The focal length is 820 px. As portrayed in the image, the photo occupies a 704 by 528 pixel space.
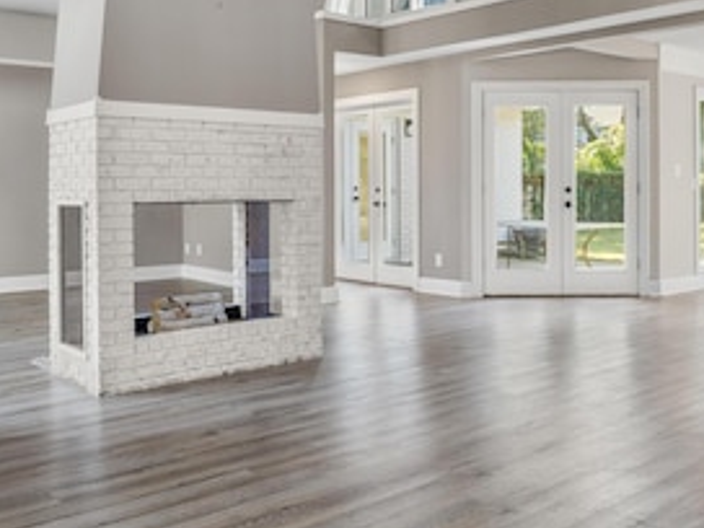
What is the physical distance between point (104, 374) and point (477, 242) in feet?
14.1

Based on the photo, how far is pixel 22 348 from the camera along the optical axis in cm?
620

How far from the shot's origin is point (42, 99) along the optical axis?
9907 mm

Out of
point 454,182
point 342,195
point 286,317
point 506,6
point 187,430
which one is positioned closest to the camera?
point 187,430

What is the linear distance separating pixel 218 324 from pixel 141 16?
1867mm

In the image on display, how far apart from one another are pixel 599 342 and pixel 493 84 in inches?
129

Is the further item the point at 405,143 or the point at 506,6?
the point at 405,143

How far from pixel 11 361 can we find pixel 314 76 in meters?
2.71

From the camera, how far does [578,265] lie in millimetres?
7937

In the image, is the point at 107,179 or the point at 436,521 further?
the point at 107,179

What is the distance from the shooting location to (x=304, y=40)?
5.22 meters

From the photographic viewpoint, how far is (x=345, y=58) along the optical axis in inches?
328

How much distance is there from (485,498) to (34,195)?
814cm

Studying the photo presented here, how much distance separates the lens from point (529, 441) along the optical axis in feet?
11.9

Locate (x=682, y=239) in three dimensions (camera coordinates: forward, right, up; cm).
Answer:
(794, 333, 24)

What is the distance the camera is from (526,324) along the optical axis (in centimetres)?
643

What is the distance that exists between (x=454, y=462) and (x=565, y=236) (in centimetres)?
492

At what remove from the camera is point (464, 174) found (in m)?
8.09

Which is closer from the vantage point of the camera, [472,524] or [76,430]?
[472,524]

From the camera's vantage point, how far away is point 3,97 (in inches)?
379

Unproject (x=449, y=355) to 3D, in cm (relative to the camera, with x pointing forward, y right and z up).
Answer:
(541, 65, -59)

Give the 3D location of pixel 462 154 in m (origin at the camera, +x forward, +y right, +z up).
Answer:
(8.09, 1.12, 1.11)

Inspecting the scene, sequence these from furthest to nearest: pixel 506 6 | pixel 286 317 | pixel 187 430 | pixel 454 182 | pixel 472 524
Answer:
1. pixel 454 182
2. pixel 506 6
3. pixel 286 317
4. pixel 187 430
5. pixel 472 524
